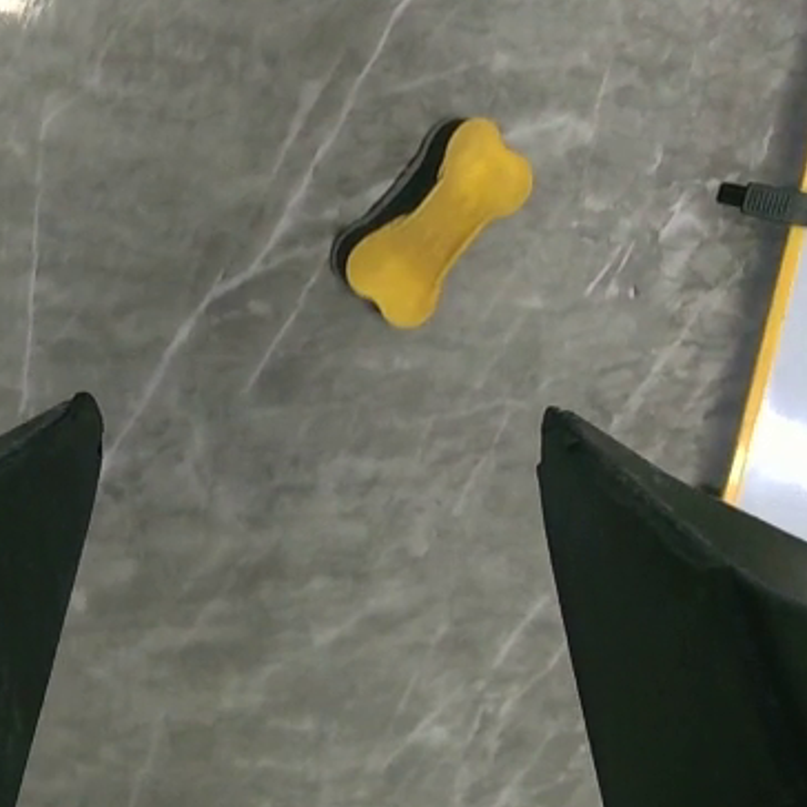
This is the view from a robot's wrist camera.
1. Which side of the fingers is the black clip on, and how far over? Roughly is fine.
right by 17 centimetres
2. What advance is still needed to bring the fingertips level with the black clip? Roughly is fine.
17 centimetres
